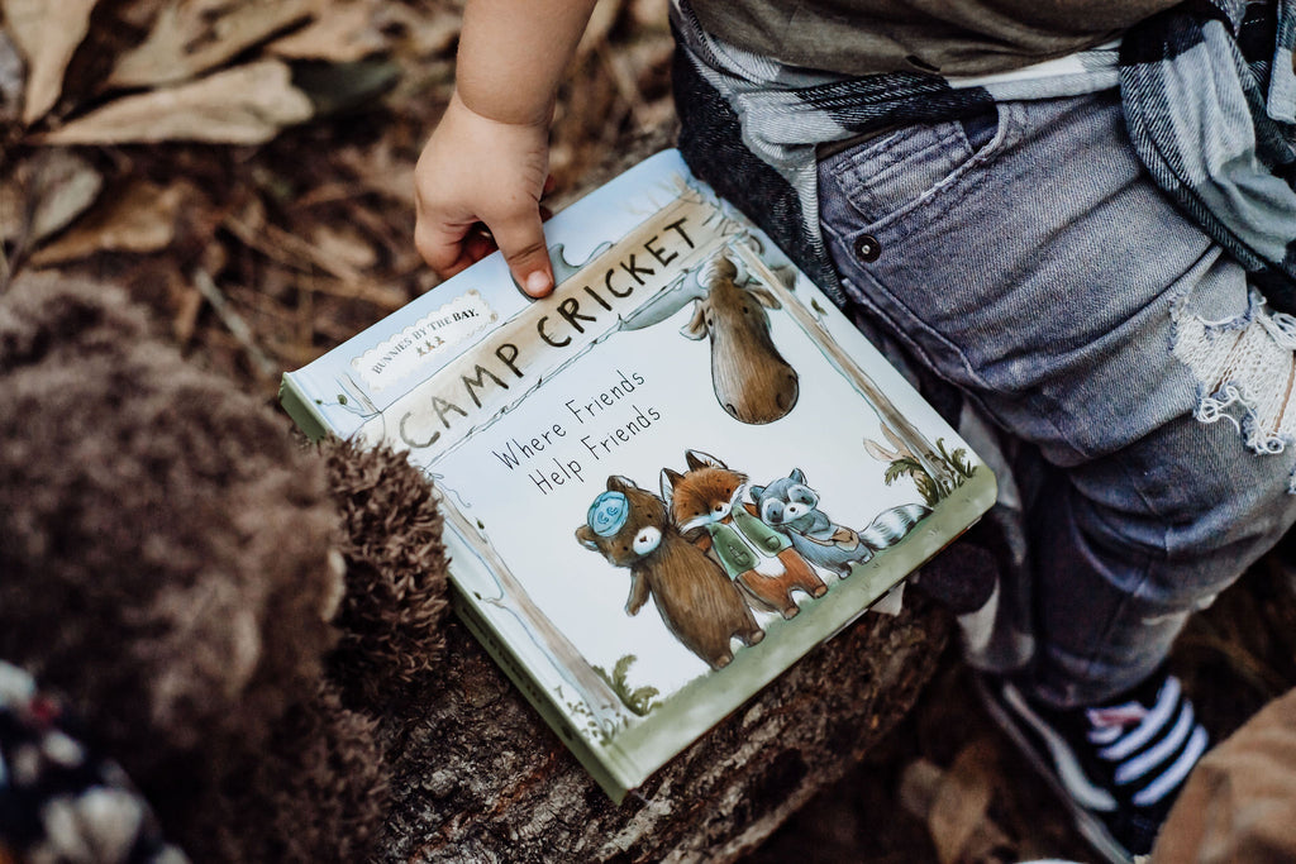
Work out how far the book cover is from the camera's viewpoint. About 0.382 meters.
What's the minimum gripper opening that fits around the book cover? I'd estimate 0.172 meters.
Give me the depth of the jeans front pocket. 0.389 meters.
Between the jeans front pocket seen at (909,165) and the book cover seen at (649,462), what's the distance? Estimated: 0.132 meters.
